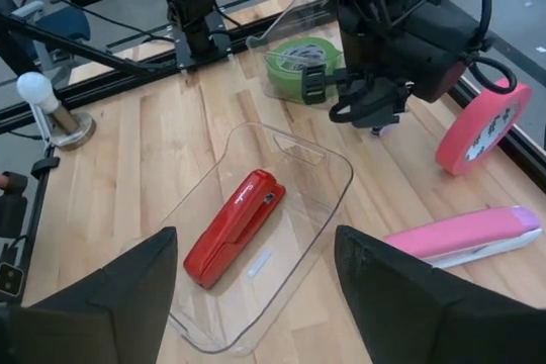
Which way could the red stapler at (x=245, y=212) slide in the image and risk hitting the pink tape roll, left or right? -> Right.
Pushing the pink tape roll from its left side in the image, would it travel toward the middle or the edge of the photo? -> The edge.
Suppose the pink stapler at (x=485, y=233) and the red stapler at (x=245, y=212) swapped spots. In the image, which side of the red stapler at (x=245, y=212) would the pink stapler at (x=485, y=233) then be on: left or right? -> Left.
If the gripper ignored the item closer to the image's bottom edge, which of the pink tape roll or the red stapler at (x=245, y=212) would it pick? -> The pink tape roll.
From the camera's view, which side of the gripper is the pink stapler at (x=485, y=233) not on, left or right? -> Left.
